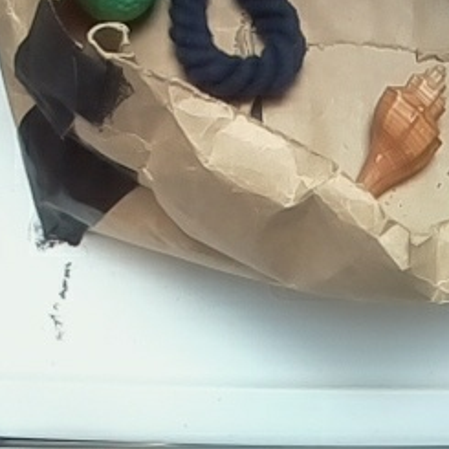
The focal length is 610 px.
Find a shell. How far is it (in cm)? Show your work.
Location: (405, 131)
Edges: (392, 187), (420, 73)
Apparent span = √((420 − 392)² + (187 − 73)²) = 117 px
True span ≈ 5.2 cm
Depth = focal length × true span ÷ apparent span = 610 × 5.2 ÷ 117 = 27.1 cm
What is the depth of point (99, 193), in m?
0.22
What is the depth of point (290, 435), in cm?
27.8
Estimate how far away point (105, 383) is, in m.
0.28
